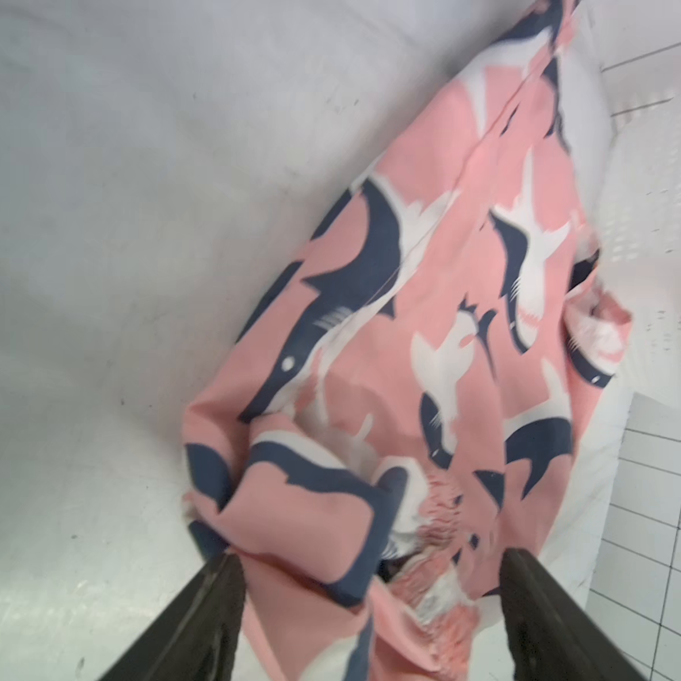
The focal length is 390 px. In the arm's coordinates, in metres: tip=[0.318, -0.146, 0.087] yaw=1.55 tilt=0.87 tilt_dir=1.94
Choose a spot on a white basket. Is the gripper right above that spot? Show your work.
White basket: at (669, 205)
Where the gripper would land: (307, 534)
Gap right in the image ≈ 0.383 m
Gap up in the image ≈ 0.119 m
Image right, in the arm's axes = (cos(yaw), sin(yaw)) = (cos(1.55), sin(1.55)) = (0.021, 1.000)
Image up, in the arm's axes = (-sin(yaw), cos(yaw)) = (-1.000, 0.021)
Move = gap right × image right + gap up × image up = 0.383 × (0.021, 1.000) + 0.119 × (-1.000, 0.021) = (-0.111, 0.385) m
Target = tip + move = (0.318, -0.146) + (-0.111, 0.385) = (0.207, 0.239) m
Length of the move = √((-0.111)² + 0.385²) = 0.401 m
Lined up (within 0.02 m)? 0.401 ≥ 0.02, so no
